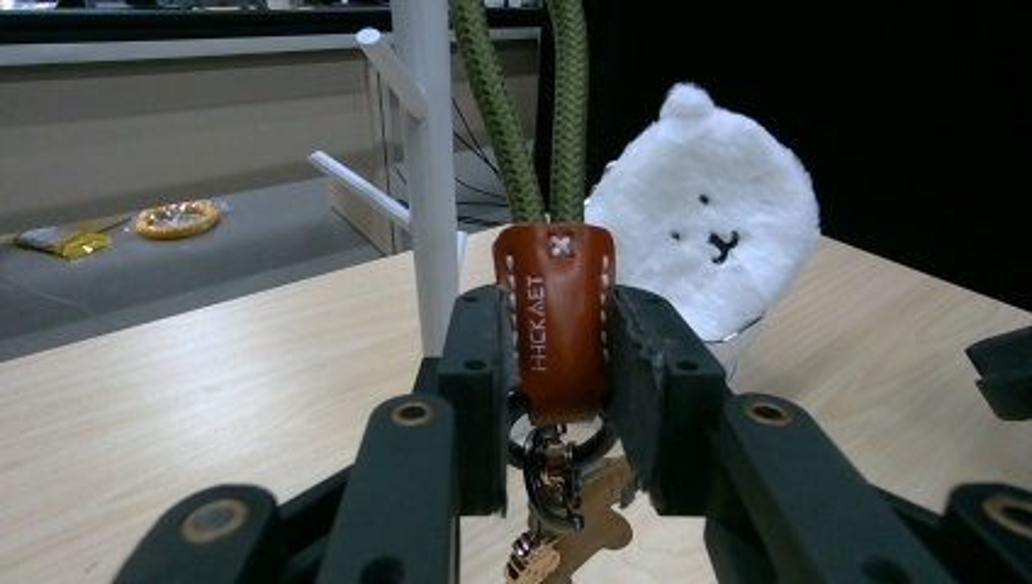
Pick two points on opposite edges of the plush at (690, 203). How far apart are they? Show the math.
Actual span: about 12.2 cm
Endpoints: (621, 156), (796, 276)
Apparent span = sqrt((796 - 621)^2 + (276 - 156)^2) = 212 px
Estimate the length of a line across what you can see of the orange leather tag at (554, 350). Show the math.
Actual span: about 3.6 cm
Endpoints: (554, 225), (554, 422)
Apparent span = 422 - 225 = 197 px
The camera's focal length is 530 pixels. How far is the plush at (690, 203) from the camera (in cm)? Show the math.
Distance = focal length * actual span / apparent span = 530 * 12.2 / 212 = 30.5 cm
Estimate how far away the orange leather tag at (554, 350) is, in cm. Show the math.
Distance = focal length * actual span / apparent span = 530 * 3.6 / 197 = 9.7 cm
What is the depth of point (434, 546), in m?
0.049
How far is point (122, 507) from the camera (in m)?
0.259
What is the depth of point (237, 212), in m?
2.120
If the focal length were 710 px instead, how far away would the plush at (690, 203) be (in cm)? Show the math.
Distance = focal length * actual span / apparent span = 710 * 12.2 / 212 = 40.9 cm
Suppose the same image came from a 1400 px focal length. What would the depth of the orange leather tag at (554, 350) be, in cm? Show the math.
Distance = focal length * actual span / apparent span = 1400 * 3.6 / 197 = 25.6 cm
